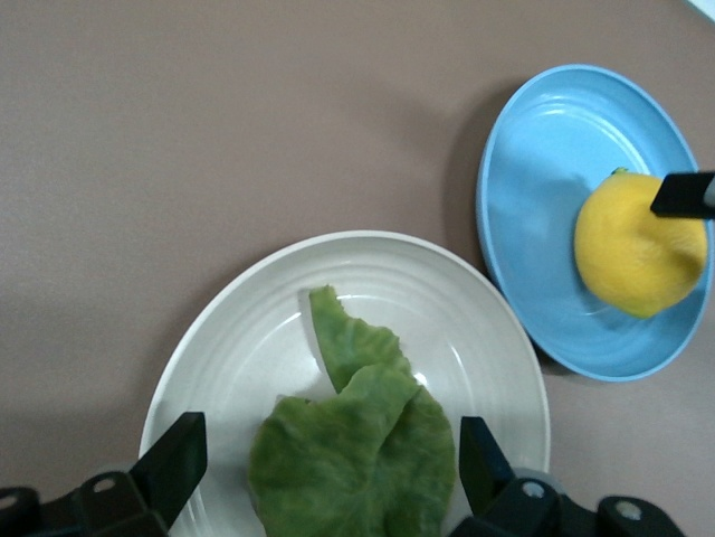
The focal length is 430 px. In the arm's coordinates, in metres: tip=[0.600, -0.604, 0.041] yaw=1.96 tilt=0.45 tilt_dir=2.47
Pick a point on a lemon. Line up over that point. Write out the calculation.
Lemon: at (641, 260)
Spot straight below the gripper: (313, 423)
Gap right in the image ~ 0.172 m
Gap up in the image ~ 0.074 m
Image right, in the arm's axes = (cos(yaw), sin(yaw)) = (cos(1.96), sin(1.96)) = (-0.379, 0.925)
Image up, in the arm's axes = (-sin(yaw), cos(yaw)) = (-0.925, -0.379)
Move = gap right * image right + gap up * image up = 0.172 * (-0.379, 0.925) + 0.074 * (-0.925, -0.379) = (-0.134, 0.131) m
Goal = tip + move = (0.600, -0.604) + (-0.134, 0.131) = (0.466, -0.473) m
Distance to move = sqrt((-0.134)**2 + 0.131**2) = 0.187 m
Already lined up (within 0.02 m)? 0.187 >= 0.02, so no
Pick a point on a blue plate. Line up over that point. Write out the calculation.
Blue plate: at (579, 122)
Spot straight below the gripper: (313, 423)
Gap right in the image ~ 0.190 m
Gap up in the image ~ 0.176 m
Image right, in the arm's axes = (cos(yaw), sin(yaw)) = (cos(1.96), sin(1.96)) = (-0.379, 0.925)
Image up, in the arm's axes = (-sin(yaw), cos(yaw)) = (-0.925, -0.379)
Move = gap right * image right + gap up * image up = 0.190 * (-0.379, 0.925) + 0.176 * (-0.925, -0.379) = (-0.235, 0.109) m
Goal = tip + move = (0.600, -0.604) + (-0.235, 0.109) = (0.365, -0.495) m
Distance to move = sqrt((-0.235)**2 + 0.109**2) = 0.259 m
Already lined up (within 0.02 m)? 0.259 >= 0.02, so no
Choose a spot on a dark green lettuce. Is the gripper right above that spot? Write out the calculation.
Dark green lettuce: at (355, 463)
Spot straight below the gripper: (313, 423)
Gap right in the image ~ 0.018 m
Gap up in the image ~ -0.019 m
Image right, in the arm's axes = (cos(yaw), sin(yaw)) = (cos(1.96), sin(1.96)) = (-0.379, 0.925)
Image up, in the arm's axes = (-sin(yaw), cos(yaw)) = (-0.925, -0.379)
Move = gap right * image right + gap up * image up = 0.018 * (-0.379, 0.925) + (-0.019) * (-0.925, -0.379) = (0.011, 0.024) m
Goal = tip + move = (0.600, -0.604) + (0.011, 0.024) = (0.611, -0.580) m
Distance to move = sqrt(0.011**2 + 0.024**2) = 0.026 m
Lined up (within 0.02 m)? 0.026 >= 0.02, so no
